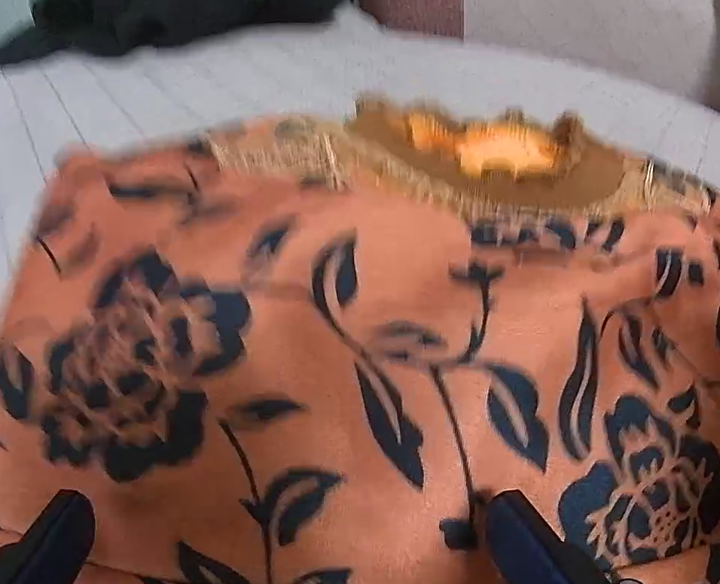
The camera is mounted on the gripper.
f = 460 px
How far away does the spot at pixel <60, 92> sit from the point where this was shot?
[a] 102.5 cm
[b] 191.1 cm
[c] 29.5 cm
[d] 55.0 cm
[c]
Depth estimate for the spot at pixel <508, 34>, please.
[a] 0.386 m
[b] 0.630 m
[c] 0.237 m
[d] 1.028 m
[a]
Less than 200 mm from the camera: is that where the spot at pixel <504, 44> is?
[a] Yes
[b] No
[b]
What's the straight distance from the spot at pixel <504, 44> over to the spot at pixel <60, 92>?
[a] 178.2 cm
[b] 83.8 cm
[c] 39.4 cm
[c]
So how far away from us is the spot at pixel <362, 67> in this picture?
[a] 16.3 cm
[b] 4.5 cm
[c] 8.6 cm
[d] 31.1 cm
[d]
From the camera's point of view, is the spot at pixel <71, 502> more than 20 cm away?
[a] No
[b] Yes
[a]
